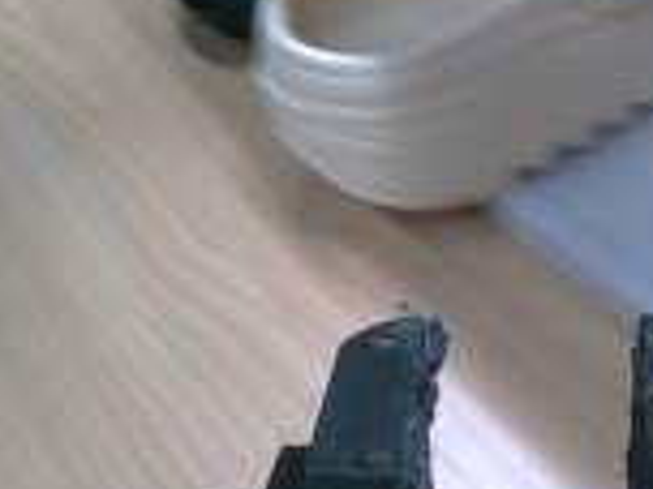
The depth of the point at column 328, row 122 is 0.26 metres.
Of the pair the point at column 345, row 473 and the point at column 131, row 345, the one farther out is the point at column 131, row 345.
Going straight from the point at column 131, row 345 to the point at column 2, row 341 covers 0.04 metres.
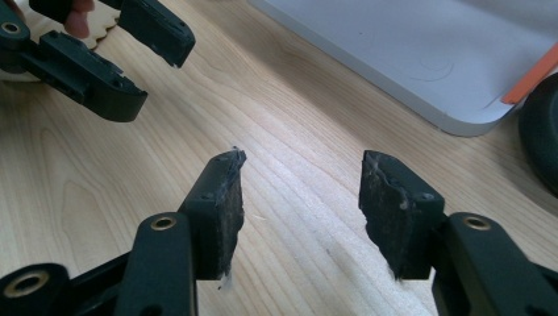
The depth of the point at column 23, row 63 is 0.11 metres.
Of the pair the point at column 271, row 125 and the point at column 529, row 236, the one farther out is the point at column 271, row 125.
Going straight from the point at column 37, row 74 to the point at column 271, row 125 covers 0.12 metres.
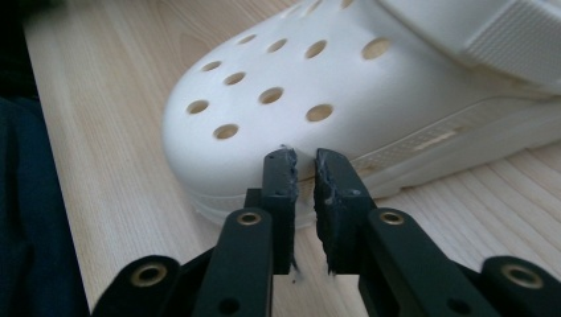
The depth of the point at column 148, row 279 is 0.06 metres.
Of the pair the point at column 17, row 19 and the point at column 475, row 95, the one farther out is the point at column 17, row 19.
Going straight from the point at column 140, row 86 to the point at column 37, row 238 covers 0.12 metres.
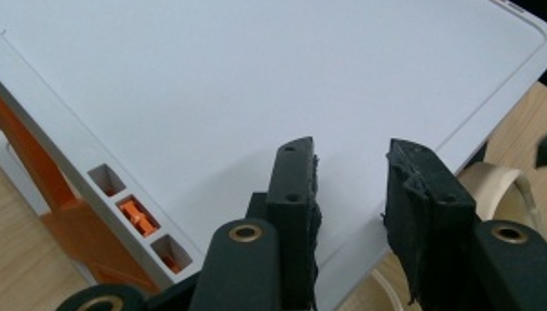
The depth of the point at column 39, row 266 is 0.26 metres.
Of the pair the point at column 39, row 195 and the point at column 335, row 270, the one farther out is the point at column 39, row 195.
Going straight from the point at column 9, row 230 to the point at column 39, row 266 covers 0.03 metres.
